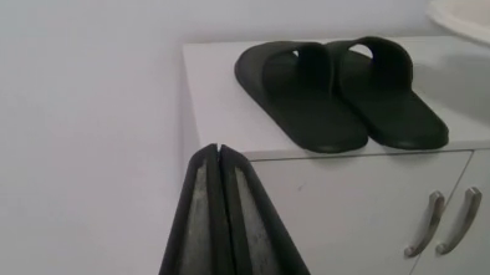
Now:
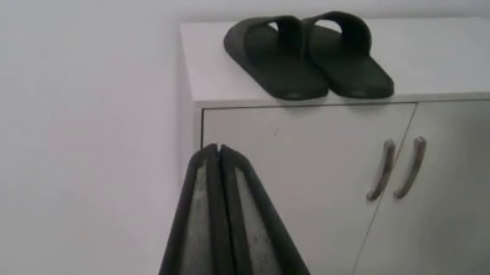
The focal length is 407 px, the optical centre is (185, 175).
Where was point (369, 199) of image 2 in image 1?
[409, 256]
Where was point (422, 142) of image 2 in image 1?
[476, 194]
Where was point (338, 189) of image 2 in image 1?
[372, 246]
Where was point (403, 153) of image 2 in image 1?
[451, 206]
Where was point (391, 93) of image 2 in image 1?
[444, 144]
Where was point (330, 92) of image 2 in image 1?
[369, 141]
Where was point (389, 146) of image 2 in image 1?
[437, 198]
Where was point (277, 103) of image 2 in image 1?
[305, 155]
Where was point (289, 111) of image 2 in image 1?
[318, 163]
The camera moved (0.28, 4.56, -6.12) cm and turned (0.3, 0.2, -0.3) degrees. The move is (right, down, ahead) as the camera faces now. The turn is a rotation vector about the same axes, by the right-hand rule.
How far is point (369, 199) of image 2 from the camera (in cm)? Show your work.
Same point in image 1: (409, 256)
Lens distortion: small
Corrected for the turn = (409, 256) rotated by (-0.3, -0.2, 0.3) degrees = (407, 259)
Parallax in y = 259 - 199 = 60 px
Pixels from centre = 259 - 175 = 84 px
Depth = (focal length * move down - pixels from centre * move ahead) / parallax = (407 * 4.56 - 84 * (-6.12)) / 60 = (1855.92 - (-514.08)) / 60 = 2370 / 60 = 39.5 cm
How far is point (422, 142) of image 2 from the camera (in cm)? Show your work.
Same point in image 1: (476, 194)
Lens distortion: too large to triangulate
Depth by eye ≈ 35.1 cm
